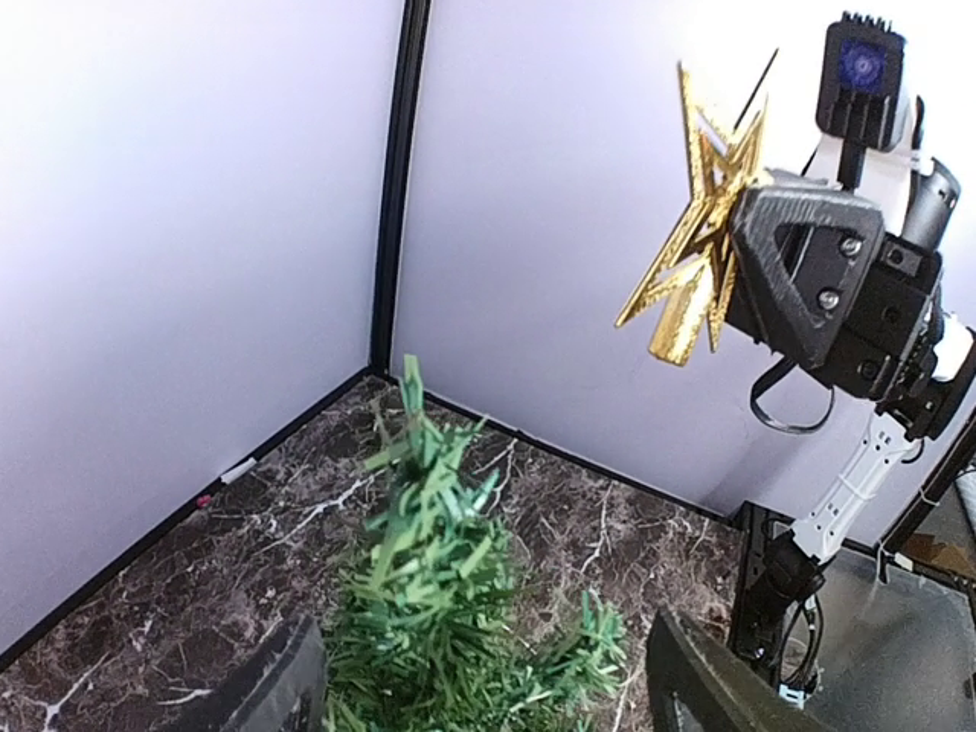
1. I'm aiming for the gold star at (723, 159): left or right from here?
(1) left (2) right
(2)
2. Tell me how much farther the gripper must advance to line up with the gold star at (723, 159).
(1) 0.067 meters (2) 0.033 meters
(1)
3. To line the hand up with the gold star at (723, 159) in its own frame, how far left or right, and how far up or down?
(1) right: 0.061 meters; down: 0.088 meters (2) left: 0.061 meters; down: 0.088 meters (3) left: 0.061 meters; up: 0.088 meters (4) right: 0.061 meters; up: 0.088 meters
(4)
